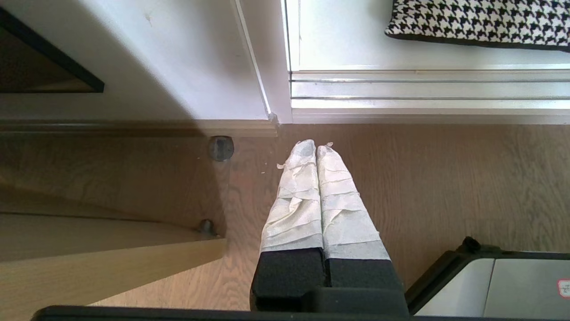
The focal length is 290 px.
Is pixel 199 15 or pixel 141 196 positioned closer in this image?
pixel 199 15

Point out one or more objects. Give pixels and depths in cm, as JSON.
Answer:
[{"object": "small round stopper", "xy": [221, 148], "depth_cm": 68.2}, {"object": "light wooden panel", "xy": [89, 263], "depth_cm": 22.3}]

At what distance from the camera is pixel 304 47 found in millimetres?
657

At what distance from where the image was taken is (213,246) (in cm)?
53.1

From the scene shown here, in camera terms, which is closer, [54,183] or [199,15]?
[199,15]

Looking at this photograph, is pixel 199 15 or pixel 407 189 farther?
pixel 407 189

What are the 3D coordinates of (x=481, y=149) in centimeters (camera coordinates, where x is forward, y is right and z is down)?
(66.1, 45.1, -3.5)

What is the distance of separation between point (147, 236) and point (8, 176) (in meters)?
0.576

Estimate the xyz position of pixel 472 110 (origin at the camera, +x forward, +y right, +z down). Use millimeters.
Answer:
(623, 405, -117)

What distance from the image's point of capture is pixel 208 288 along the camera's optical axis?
2.020ft

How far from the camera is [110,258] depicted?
0.807 ft

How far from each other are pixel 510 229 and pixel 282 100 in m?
0.565

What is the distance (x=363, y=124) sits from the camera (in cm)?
68.8

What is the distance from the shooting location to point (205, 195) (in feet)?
2.174

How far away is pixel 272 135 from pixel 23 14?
0.456 meters

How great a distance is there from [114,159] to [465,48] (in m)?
0.842

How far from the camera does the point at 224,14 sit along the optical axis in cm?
33.3

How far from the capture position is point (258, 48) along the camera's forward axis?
0.398 m
